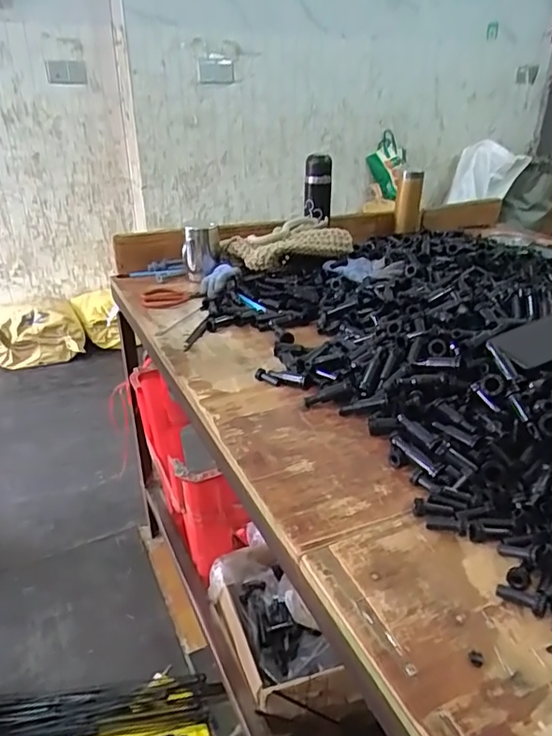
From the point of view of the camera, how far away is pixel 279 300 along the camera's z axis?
3.302 ft

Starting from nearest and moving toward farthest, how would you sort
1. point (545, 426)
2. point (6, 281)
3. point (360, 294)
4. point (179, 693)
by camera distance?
point (545, 426), point (360, 294), point (179, 693), point (6, 281)

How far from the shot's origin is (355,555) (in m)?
0.49

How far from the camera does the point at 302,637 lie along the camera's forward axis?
1013mm

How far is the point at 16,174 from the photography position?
92.25 inches

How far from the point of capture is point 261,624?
1024mm

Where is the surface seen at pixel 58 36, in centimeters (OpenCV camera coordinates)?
(-83.8, -127.8, 208.7)

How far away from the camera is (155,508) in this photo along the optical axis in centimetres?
141.3

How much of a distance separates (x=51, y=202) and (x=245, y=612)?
230.1 centimetres

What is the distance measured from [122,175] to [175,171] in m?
0.28

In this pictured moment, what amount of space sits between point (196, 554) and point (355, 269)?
692mm

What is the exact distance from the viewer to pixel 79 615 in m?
1.27

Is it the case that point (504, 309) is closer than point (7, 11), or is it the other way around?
point (504, 309)

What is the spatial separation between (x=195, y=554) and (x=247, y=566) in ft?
0.45

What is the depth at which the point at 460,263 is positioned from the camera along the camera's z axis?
3.254 ft

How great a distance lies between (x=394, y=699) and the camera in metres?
0.38

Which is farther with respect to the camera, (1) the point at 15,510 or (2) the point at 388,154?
(2) the point at 388,154

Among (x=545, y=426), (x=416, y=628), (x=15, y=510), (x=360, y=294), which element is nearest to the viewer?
(x=416, y=628)

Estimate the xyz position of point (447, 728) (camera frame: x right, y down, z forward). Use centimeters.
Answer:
(11.3, 23.7, 35.8)

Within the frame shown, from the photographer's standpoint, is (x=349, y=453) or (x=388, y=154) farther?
(x=388, y=154)

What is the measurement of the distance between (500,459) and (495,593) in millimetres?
152

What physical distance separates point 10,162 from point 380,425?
91.45 inches

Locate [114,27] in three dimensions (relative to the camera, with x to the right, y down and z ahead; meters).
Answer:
(-0.634, -1.336, 2.129)
